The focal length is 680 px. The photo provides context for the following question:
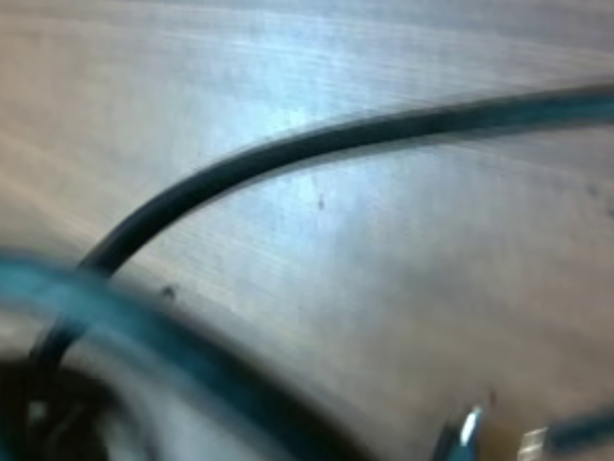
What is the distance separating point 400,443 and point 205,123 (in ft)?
0.577

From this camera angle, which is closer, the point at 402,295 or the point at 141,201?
the point at 402,295

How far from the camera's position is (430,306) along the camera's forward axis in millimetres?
276

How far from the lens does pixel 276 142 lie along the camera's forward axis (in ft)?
1.051

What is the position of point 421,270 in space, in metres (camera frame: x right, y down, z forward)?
(0.043, 0.016, 0.281)

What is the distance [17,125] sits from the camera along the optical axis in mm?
411

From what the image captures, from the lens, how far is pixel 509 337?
0.262 m

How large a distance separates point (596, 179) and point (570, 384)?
7.0cm

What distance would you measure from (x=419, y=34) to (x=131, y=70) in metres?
0.158

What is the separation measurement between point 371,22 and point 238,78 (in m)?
0.067

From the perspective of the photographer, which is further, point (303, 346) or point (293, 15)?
point (293, 15)

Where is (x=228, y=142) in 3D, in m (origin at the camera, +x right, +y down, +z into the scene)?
(-0.039, -0.042, 0.333)

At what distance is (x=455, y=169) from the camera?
0.283 m

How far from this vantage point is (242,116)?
1.089 feet

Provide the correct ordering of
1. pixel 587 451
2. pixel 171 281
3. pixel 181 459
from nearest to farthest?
pixel 587 451 → pixel 181 459 → pixel 171 281

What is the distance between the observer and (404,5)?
1.000 ft

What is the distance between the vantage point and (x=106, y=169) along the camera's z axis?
14.48 inches

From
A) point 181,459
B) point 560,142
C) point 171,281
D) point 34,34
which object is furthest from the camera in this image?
point 34,34

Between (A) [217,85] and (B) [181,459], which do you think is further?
(A) [217,85]

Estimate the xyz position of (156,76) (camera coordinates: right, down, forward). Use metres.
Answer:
(-0.080, -0.082, 0.363)

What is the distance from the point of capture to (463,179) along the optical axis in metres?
0.280

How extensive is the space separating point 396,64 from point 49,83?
8.59 inches

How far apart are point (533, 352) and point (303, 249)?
0.099 meters
